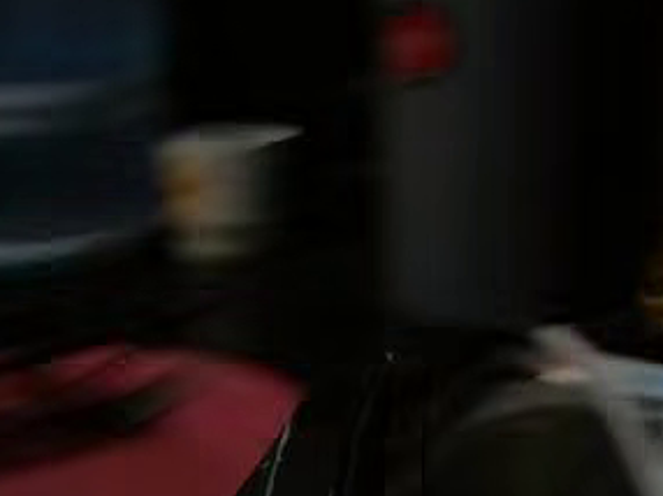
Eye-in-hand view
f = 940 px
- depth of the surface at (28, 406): 44cm
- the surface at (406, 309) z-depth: 55cm
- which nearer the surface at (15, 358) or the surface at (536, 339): the surface at (15, 358)
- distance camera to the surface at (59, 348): 52cm
